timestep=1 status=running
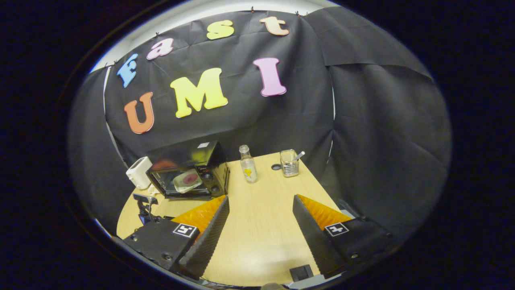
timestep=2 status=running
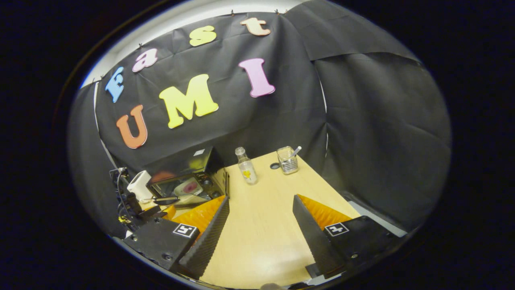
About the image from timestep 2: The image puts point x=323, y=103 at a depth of 33 inches.
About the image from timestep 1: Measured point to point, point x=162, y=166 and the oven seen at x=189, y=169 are 6 inches apart.
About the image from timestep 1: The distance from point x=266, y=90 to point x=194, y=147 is 22 inches.
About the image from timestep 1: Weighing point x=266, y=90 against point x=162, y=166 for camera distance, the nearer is point x=162, y=166.
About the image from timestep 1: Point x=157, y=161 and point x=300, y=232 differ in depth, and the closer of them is point x=300, y=232.
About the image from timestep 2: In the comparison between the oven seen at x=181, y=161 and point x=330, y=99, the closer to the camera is the oven seen at x=181, y=161.
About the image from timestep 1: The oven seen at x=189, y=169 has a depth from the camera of 17 inches.
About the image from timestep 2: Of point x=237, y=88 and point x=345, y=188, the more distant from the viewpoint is point x=345, y=188.
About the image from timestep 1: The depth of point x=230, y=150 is 34 inches.
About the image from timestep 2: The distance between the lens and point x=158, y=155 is 29 inches.
